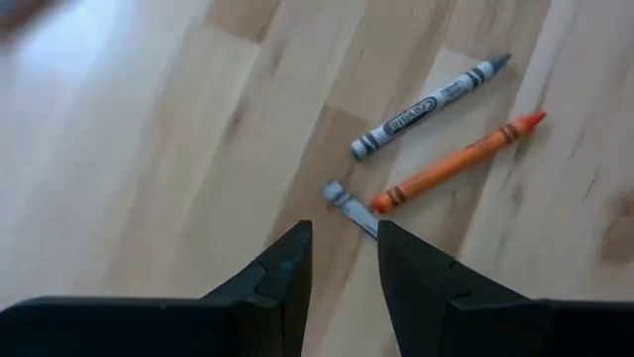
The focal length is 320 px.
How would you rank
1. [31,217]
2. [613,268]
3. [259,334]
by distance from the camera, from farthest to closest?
[31,217], [613,268], [259,334]

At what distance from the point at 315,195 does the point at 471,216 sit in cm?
7.6

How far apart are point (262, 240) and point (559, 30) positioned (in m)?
0.184

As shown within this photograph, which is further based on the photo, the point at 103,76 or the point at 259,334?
the point at 103,76

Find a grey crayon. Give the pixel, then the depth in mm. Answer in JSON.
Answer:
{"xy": [349, 206], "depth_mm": 153}

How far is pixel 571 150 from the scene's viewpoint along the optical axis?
0.153 m

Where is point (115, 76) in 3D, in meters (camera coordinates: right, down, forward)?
(-0.115, -0.059, 0.179)

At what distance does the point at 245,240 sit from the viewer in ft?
0.531

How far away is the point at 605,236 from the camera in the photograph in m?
0.147

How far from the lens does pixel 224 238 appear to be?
16.3cm

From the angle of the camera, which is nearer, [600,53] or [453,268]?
[453,268]

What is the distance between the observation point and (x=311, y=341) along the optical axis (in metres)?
0.153

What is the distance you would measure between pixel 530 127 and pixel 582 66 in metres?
0.044

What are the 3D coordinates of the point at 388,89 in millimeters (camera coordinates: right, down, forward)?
(36, -47, 164)

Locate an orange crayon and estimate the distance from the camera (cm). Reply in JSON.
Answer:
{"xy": [458, 162], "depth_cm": 15.1}

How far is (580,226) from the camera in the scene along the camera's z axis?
0.149 m

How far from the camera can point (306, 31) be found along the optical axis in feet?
0.565

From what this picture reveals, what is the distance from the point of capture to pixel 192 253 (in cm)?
16.4

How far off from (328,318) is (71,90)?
0.189 metres
